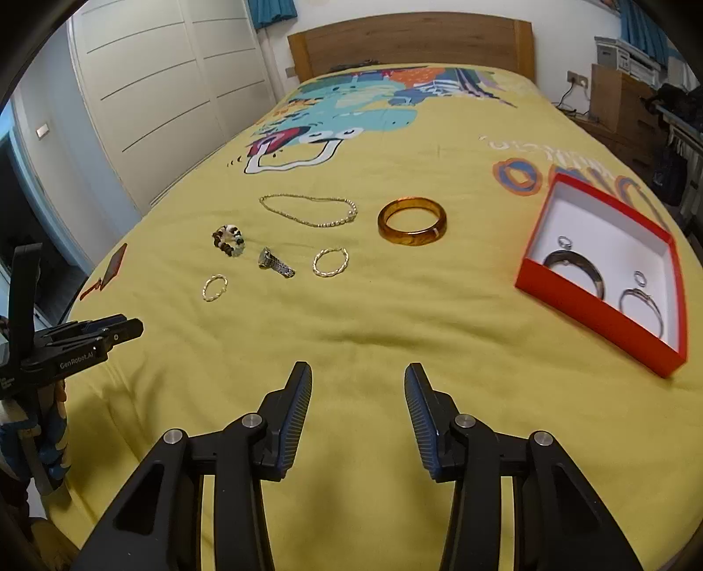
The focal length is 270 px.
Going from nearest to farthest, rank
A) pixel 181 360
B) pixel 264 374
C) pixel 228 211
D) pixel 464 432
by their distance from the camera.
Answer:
pixel 464 432 → pixel 264 374 → pixel 181 360 → pixel 228 211

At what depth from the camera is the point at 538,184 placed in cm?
30.3

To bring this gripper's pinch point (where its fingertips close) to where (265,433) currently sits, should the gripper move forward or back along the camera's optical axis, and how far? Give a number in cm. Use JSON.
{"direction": "back", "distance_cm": 5.7}

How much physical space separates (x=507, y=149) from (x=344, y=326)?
1.425 ft

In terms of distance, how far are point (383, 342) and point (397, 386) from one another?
0.038 m

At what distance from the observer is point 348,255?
0.279m

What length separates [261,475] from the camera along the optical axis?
0.203 ft

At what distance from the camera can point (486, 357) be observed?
183 mm

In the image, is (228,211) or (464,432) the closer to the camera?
(464,432)

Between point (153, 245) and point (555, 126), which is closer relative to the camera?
point (153, 245)

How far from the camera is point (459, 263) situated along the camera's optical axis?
0.791 feet

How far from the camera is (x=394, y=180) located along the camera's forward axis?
35.1 centimetres

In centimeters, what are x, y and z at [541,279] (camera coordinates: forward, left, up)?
(18.9, -15.4, 1.7)

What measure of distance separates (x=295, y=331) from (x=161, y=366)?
6.94 inches

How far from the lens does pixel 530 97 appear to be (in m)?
0.738

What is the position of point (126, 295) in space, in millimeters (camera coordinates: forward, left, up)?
(348, 407, 7)

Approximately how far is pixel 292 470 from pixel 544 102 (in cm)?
141.3

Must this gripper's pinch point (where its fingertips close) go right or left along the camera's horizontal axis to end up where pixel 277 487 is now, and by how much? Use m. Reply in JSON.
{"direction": "left", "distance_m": 0.057}

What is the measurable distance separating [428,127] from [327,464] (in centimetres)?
62.0

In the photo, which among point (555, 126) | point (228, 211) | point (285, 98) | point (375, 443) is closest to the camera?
point (375, 443)

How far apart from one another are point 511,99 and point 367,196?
37.38 inches

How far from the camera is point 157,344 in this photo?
10.39 inches

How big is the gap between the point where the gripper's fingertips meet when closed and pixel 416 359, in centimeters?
7.9

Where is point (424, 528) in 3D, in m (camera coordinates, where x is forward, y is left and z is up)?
(0.116, -0.040, -0.138)

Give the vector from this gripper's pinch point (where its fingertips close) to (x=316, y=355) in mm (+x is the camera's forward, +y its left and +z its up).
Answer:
(86, 35, -9)

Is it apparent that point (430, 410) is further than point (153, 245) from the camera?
No

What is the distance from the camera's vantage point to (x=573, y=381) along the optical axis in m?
0.152
